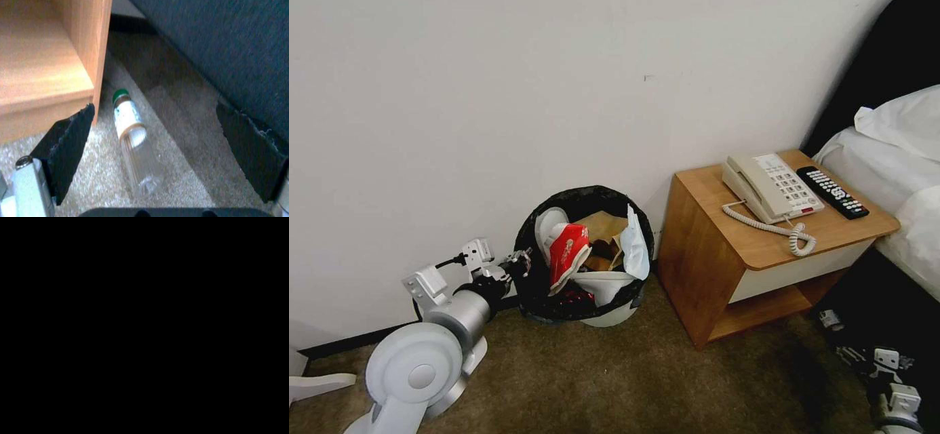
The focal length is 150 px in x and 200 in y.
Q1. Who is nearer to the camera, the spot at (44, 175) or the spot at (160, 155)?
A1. spot at (44, 175)

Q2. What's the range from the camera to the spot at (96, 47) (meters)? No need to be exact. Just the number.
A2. 0.25

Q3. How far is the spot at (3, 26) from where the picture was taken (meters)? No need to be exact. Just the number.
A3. 0.31

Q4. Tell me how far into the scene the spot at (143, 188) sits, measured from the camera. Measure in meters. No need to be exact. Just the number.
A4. 0.23

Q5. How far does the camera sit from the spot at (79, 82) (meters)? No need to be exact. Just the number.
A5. 0.27

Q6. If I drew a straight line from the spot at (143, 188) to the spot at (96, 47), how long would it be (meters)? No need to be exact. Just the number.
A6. 0.19

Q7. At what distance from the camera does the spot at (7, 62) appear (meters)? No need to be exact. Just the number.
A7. 0.26

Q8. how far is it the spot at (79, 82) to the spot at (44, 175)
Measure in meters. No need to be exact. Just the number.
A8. 0.22

